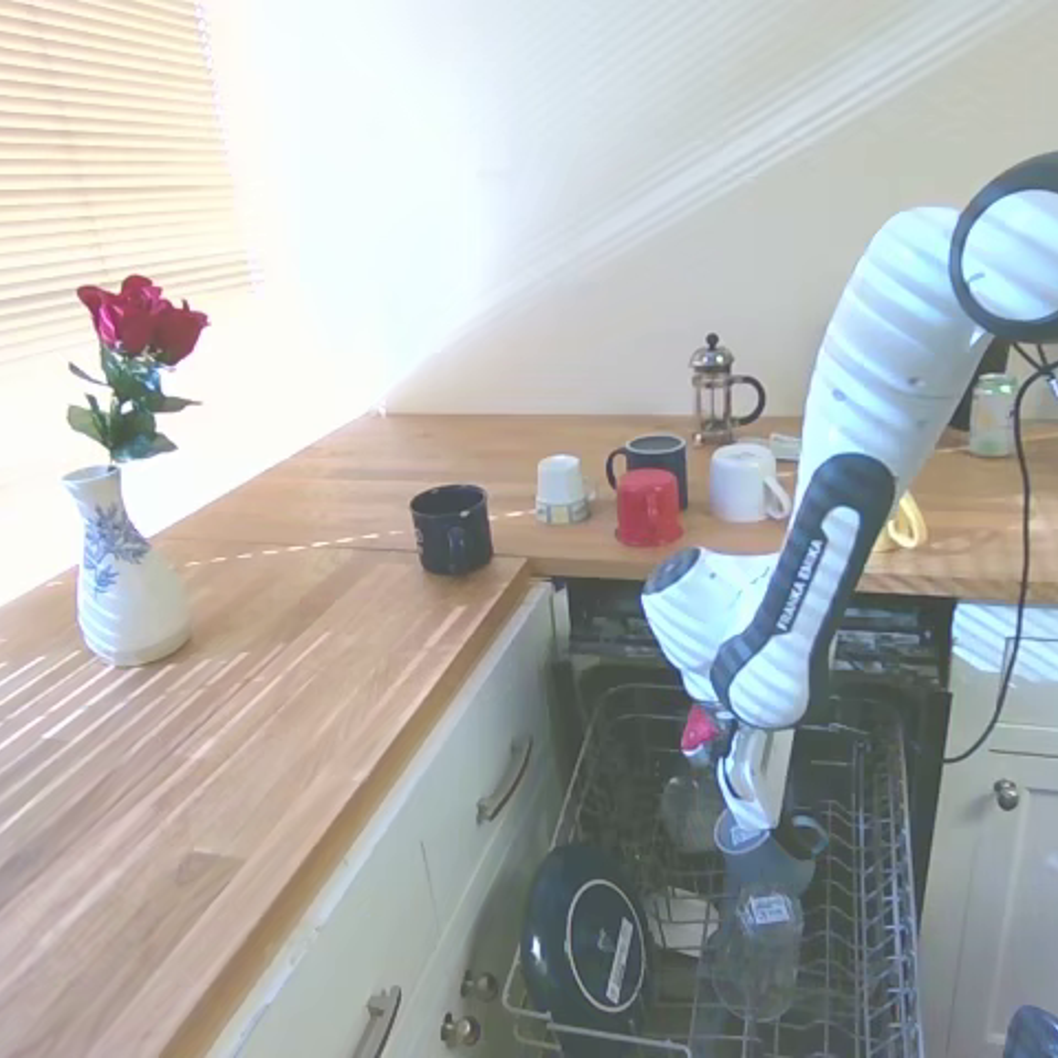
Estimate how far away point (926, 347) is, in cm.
59.5
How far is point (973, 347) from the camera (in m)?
0.600
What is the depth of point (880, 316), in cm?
59.8
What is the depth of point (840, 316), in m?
0.627
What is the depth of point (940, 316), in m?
0.584
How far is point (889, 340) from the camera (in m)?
0.599
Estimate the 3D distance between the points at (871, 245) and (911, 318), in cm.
6.1
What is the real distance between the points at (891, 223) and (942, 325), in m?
0.081
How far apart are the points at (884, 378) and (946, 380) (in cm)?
4.3
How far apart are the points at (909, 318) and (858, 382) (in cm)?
5.5
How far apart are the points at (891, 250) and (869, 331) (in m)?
0.054
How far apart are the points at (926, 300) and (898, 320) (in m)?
0.021
